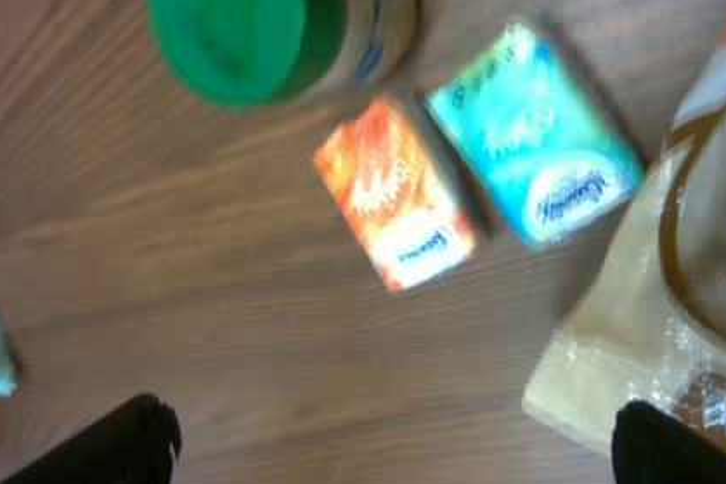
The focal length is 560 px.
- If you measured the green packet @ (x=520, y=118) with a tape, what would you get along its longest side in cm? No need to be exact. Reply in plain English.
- Along its longest axis, the green packet @ (x=520, y=118) measures 7 cm.
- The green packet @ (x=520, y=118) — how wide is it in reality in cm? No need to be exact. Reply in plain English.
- The real-world width of the green packet @ (x=520, y=118) is close to 5 cm.
